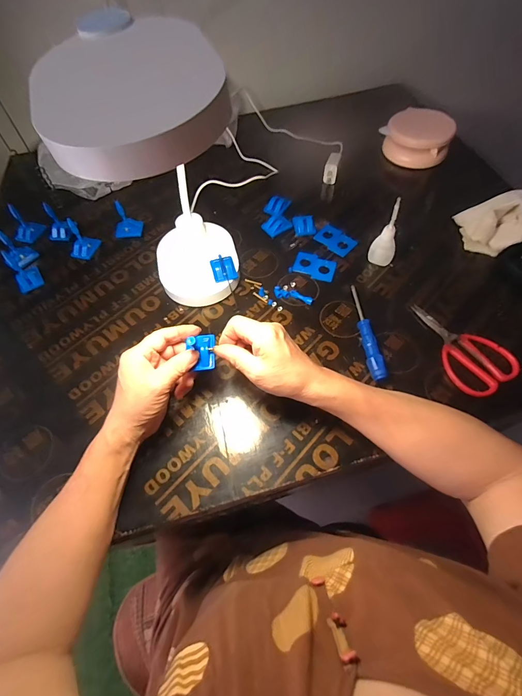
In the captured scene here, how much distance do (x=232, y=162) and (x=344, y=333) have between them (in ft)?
1.58

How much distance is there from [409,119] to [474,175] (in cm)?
16.9

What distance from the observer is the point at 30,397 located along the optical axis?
0.42 meters

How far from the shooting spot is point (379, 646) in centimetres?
21.0

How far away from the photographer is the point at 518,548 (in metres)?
0.26

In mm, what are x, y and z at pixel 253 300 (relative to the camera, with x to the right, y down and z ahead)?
(-11, -70, 486)

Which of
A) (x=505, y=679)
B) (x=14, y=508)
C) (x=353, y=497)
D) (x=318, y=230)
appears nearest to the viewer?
(x=505, y=679)

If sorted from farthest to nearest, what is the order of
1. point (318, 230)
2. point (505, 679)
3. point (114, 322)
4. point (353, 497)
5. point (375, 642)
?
point (353, 497) → point (318, 230) → point (114, 322) → point (375, 642) → point (505, 679)

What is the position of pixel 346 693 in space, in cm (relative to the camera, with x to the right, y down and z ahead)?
(4.8, 19.6, 18.7)

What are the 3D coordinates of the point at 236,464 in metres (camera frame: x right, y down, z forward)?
(-0.028, 0.131, 0.372)

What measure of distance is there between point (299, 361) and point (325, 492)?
934 millimetres

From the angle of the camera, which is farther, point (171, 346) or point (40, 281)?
point (40, 281)

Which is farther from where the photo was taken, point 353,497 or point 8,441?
point 353,497

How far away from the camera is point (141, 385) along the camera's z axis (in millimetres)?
333

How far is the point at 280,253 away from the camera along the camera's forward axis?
0.54 meters

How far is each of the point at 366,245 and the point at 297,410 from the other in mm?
296

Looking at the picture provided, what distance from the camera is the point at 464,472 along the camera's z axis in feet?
1.02

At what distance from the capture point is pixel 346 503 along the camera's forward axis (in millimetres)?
1103

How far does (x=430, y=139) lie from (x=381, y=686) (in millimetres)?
752

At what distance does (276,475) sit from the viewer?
36.7cm

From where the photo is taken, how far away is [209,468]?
37.0 centimetres

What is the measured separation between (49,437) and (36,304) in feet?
0.71

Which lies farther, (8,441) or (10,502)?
(8,441)
